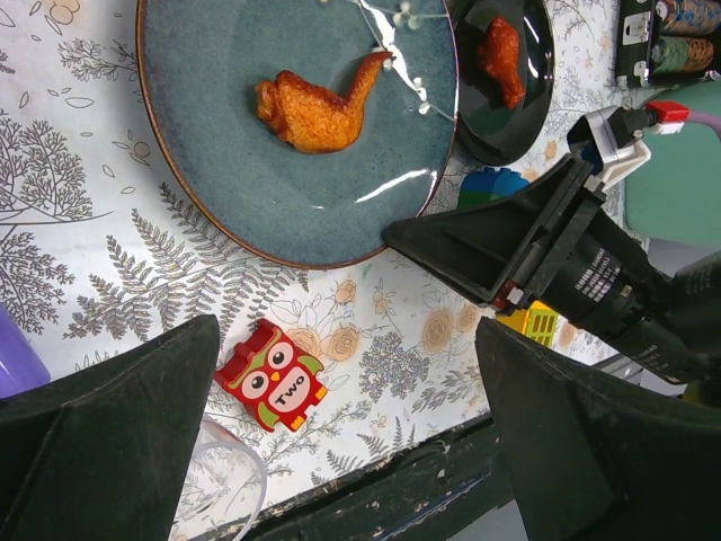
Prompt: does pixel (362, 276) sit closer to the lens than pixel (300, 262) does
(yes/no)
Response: no

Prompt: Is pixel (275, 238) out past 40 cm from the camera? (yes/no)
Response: no

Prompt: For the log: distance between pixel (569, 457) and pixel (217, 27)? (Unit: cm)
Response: 23.5 cm

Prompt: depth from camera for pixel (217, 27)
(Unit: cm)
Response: 21.9 cm

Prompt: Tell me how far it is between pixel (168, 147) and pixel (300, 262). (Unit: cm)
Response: 9.7 cm

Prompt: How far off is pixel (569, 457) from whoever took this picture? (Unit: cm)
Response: 8.6 cm

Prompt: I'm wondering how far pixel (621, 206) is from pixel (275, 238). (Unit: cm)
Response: 53.3 cm

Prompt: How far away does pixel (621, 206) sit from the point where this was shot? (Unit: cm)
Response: 58.9 cm

